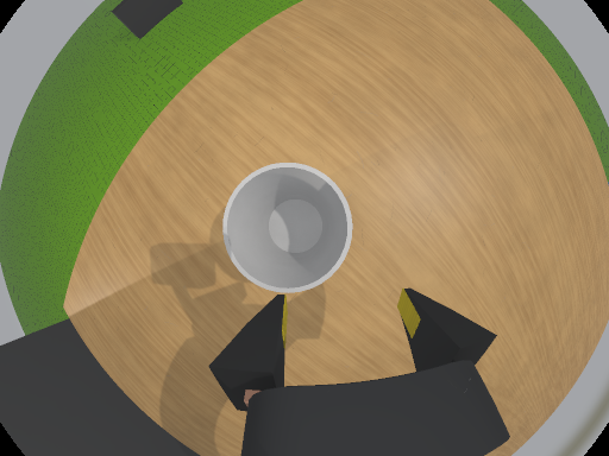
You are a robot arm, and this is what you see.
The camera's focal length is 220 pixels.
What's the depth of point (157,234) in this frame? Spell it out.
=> two hundred thirteen millimetres
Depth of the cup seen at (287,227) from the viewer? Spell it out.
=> two hundred three millimetres
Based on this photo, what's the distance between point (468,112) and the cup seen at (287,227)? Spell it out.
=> two hundred fifty-five millimetres
